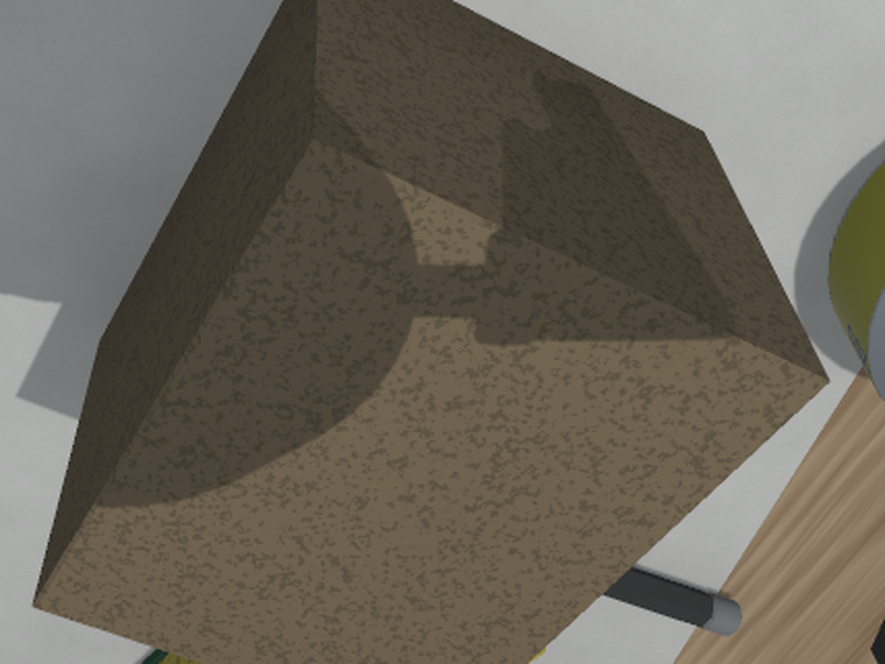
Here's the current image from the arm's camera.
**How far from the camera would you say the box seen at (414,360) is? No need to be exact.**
19 cm

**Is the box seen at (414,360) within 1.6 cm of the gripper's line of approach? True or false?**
false

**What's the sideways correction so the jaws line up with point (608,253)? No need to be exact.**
right 4 cm

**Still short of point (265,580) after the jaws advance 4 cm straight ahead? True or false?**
true

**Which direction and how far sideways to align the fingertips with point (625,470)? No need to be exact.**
right 5 cm

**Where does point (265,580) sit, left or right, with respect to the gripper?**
left

